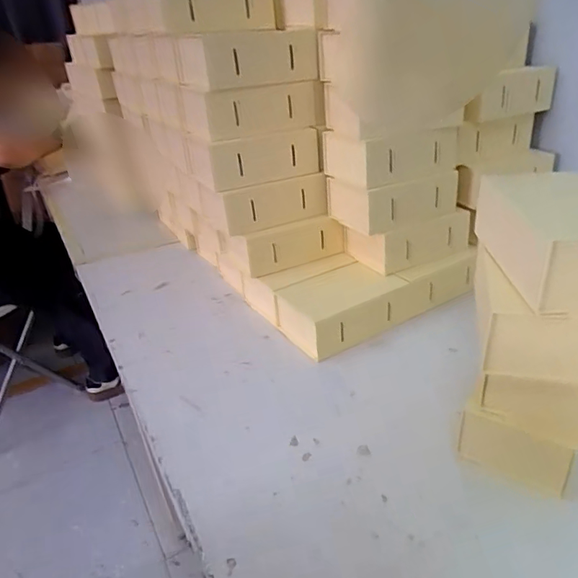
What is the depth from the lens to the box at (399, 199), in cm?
70.5
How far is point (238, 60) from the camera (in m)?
0.652
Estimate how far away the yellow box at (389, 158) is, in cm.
69.6
